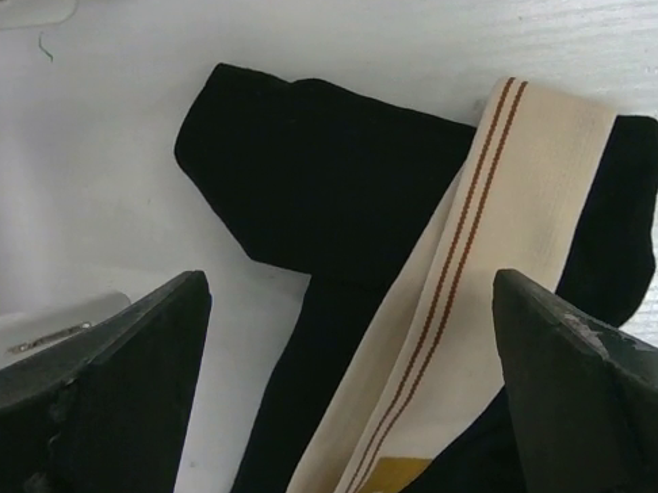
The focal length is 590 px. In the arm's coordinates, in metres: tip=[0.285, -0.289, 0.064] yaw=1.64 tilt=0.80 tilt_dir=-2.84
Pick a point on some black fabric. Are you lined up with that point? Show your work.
Black fabric: pixel (321, 167)
Spot straight below the gripper: (386, 246)
Error right in the image ≈ -0.022 m
Error up in the image ≈ 0.027 m
Image right, in the arm's axes = (cos(yaw), sin(yaw)) = (cos(1.64), sin(1.64)) = (-0.069, 0.998)
Image up, in the arm's axes = (-sin(yaw), cos(yaw)) = (-0.998, -0.069)
Move = error right × image right + error up × image up = -0.022 × (-0.069, 0.998) + 0.027 × (-0.998, -0.069) = (-0.025, -0.024) m
Goal = tip + move = (0.285, -0.289) + (-0.025, -0.024) = (0.260, -0.313) m
Distance to move = √((-0.025)² + (-0.024)²) = 0.035 m
Lined up (within 0.02 m)? 0.035 ≥ 0.02, so no
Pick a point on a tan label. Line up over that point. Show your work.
Tan label: pixel (397, 470)
Spot straight below the gripper: (386, 246)
Error right in the image ≈ 0.010 m
Error up in the image ≈ -0.060 m
Image right, in the arm's axes = (cos(yaw), sin(yaw)) = (cos(1.64), sin(1.64)) = (-0.069, 0.998)
Image up, in the arm's axes = (-sin(yaw), cos(yaw)) = (-0.998, -0.069)
Move = error right × image right + error up × image up = 0.010 × (-0.069, 0.998) + (-0.060) × (-0.998, -0.069) = (0.059, 0.014) m
Goal = tip + move = (0.285, -0.289) + (0.059, 0.014) = (0.344, -0.275) m
Distance to move = √(0.059² + 0.014²) = 0.061 m
Lined up to begin with (within 0.02 m)? 0.061 ≥ 0.02, so no
